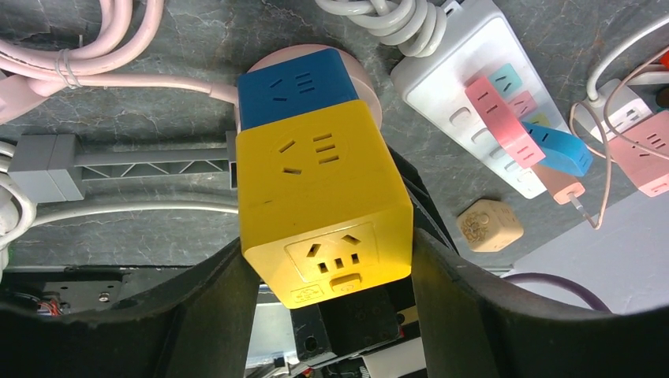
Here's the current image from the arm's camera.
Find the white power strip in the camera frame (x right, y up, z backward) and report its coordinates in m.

[0.067, 0.080, -0.222]

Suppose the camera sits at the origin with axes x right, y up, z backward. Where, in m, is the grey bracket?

[-0.178, 0.015, -0.206]

